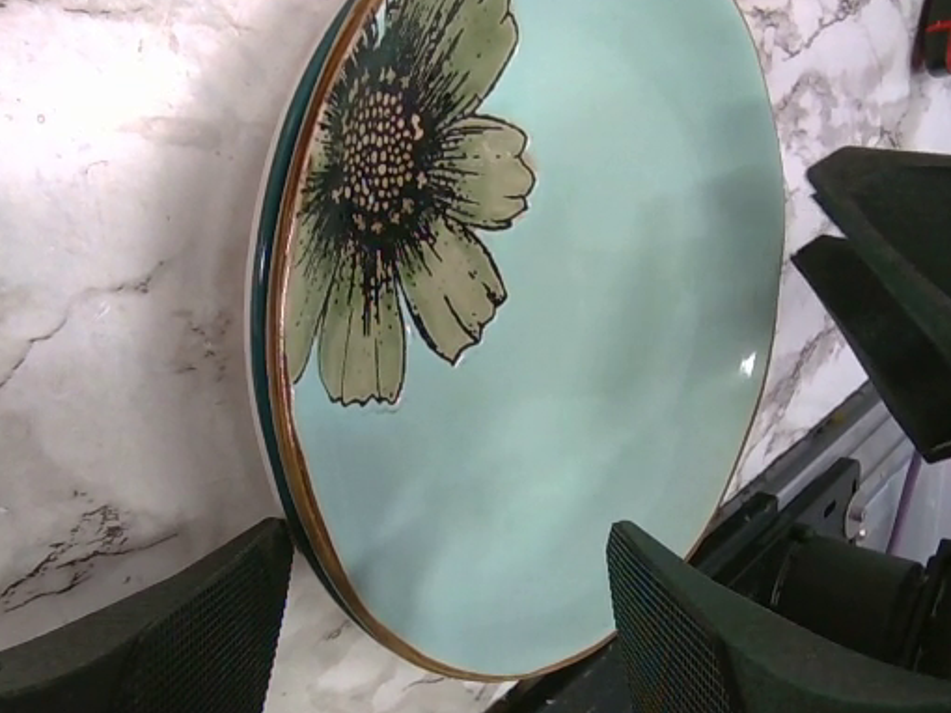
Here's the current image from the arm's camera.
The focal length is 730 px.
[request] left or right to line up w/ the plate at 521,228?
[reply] right
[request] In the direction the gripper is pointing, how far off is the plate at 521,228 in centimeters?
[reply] approx. 8 centimetres
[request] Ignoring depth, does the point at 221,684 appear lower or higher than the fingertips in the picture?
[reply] lower
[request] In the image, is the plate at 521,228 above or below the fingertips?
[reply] above
